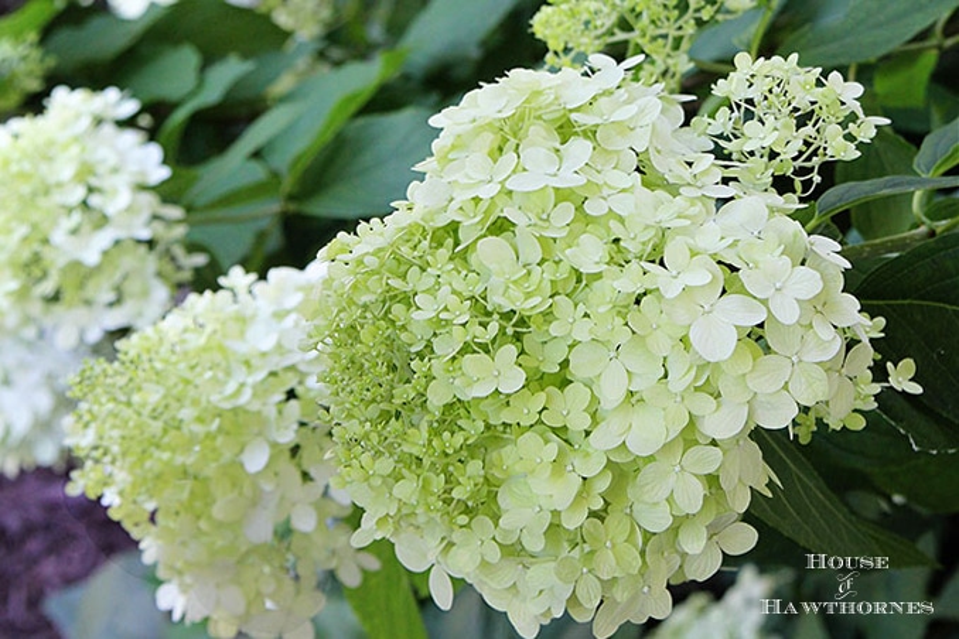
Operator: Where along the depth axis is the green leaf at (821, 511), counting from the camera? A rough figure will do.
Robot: 58 centimetres
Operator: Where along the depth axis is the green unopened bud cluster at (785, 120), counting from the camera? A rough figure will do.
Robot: 53 centimetres
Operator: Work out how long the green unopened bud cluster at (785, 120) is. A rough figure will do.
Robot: 6 centimetres
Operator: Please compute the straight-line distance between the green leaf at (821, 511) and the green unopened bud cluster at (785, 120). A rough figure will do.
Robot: 14 centimetres
